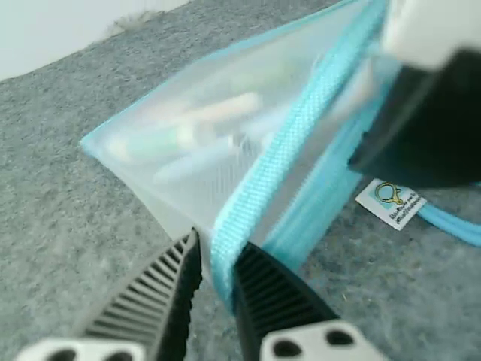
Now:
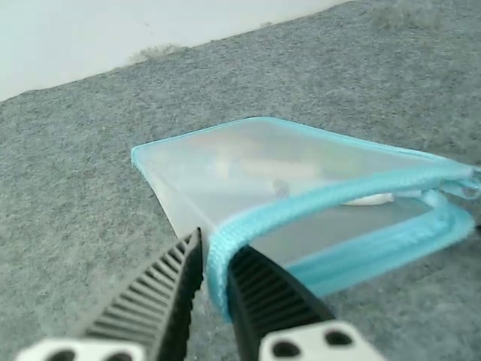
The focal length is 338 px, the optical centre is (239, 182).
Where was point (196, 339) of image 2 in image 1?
[195, 315]
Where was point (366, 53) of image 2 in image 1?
out of view
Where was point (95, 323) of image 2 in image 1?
on the gripper
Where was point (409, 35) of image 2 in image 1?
out of view
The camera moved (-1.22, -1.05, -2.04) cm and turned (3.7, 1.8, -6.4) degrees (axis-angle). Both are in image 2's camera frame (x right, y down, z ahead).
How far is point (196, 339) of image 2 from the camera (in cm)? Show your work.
Same point in image 1: (195, 315)
Lens distortion: small
With the camera's turn undone = (195, 315) rotated by (-3.7, -1.8, 6.4) degrees = (166, 335)
Parallax in x = 166 - 196 = -30 px
Pixels from centre = 166 - 239 = -73 px
Depth = (focal length * move right - pixels from centre * move ahead) / parallax = (338 * (-1.22) - (-73) * (-2.04)) / (-30) = (-412.36 - 148.92) / (-30) = -561.28 / (-30) = 18.7 cm
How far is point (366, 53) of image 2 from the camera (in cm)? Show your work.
Same point in image 1: out of view, so can't triangulate
Estimated depth: about 31.3 cm
